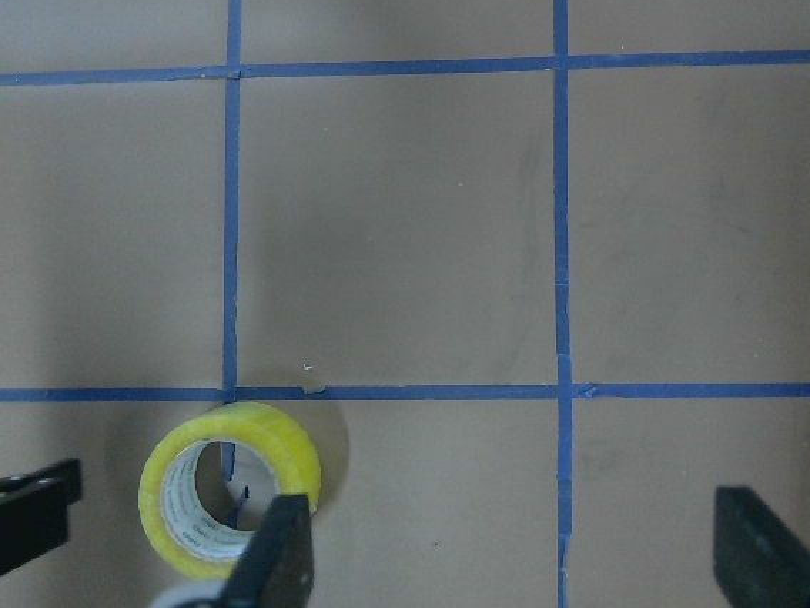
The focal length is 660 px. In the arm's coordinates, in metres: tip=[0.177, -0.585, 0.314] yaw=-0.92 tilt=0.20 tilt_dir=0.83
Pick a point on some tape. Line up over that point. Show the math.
Tape: at (201, 547)
Where the gripper would land: (497, 387)
Offset right in the image ≈ -0.201 m
Offset up in the image ≈ -0.100 m
Image right, in the arm's axes = (cos(yaw), sin(yaw)) = (cos(-0.92), sin(-0.92)) = (0.606, -0.796)
Image up, in the arm's axes = (-sin(yaw), cos(yaw)) = (0.796, 0.606)
Move = offset right × image right + offset up × image up = -0.201 × (0.606, -0.796) + (-0.100) × (0.796, 0.606) = (-0.201, 0.099) m
Goal = tip + move = (0.177, -0.585) + (-0.201, 0.099) = (-0.024, -0.486) m
Length of the move = √((-0.201)² + 0.099²) = 0.224 m
Lined up before the move (within 0.02 m)? 0.224 ≥ 0.02, so no
